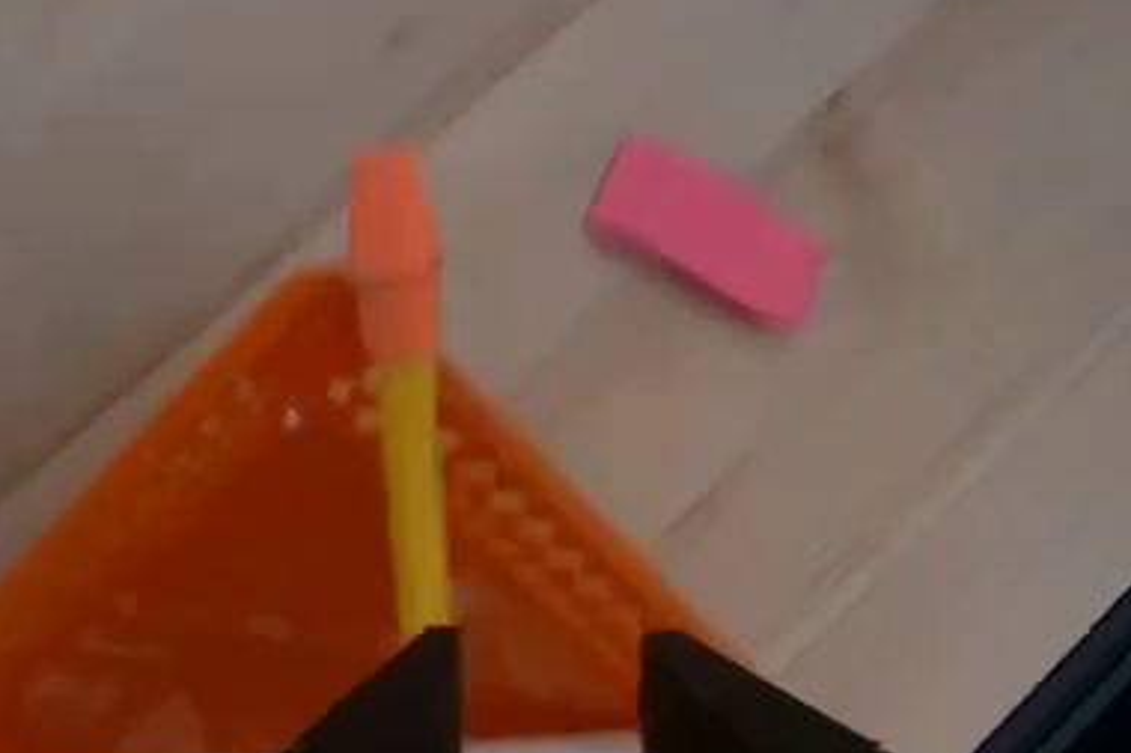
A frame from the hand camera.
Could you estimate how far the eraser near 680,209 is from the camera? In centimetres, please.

21.1cm

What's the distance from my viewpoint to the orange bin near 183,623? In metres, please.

0.187m

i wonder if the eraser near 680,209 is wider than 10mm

yes

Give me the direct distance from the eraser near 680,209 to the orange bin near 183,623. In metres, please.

0.137m

